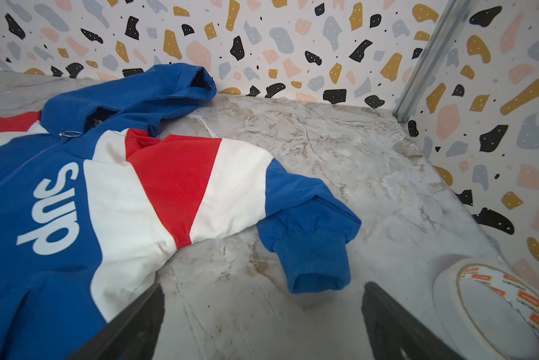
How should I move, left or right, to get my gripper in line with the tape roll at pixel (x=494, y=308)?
right
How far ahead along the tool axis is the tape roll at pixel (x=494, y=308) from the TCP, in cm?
5.2
